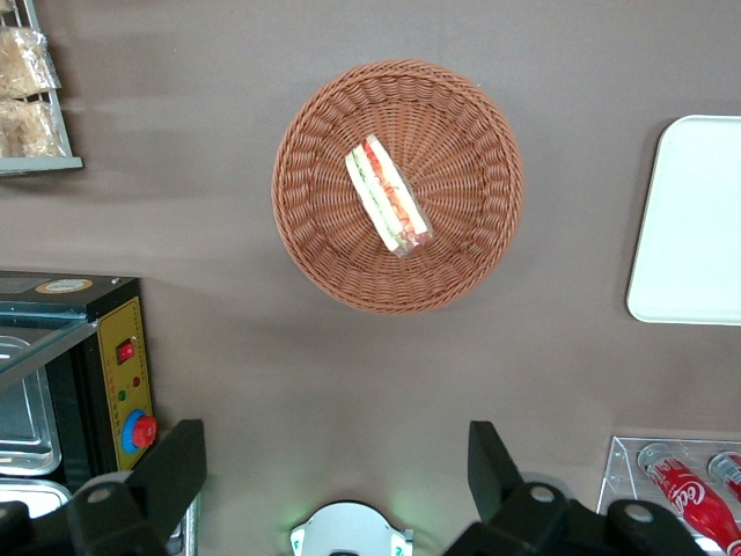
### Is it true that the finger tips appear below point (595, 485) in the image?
no

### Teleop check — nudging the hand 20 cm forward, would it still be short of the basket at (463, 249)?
yes

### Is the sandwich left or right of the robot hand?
right

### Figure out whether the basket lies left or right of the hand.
right

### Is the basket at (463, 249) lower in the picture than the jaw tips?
no

